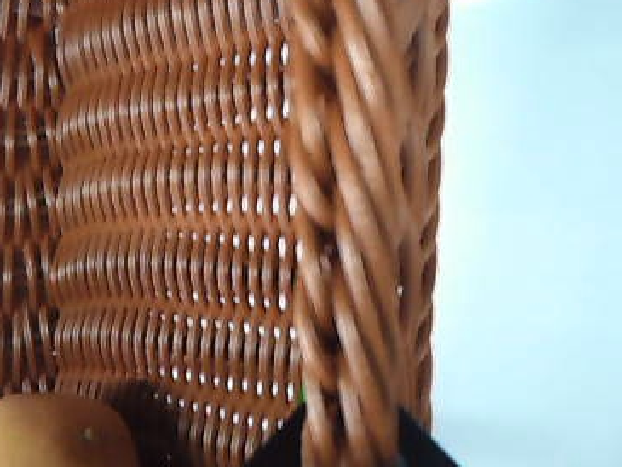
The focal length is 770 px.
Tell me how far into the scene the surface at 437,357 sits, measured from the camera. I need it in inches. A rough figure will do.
14 inches
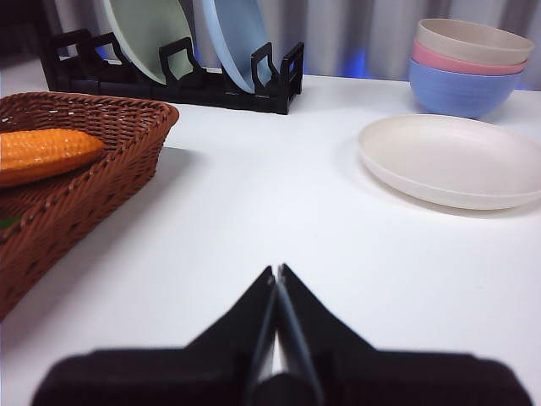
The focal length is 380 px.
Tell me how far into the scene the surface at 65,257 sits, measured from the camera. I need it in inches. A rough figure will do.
12 inches
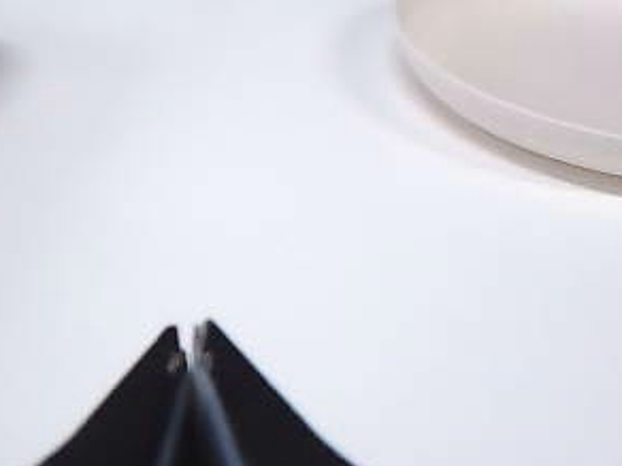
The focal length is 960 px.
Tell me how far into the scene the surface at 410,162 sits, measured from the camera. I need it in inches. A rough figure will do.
15 inches
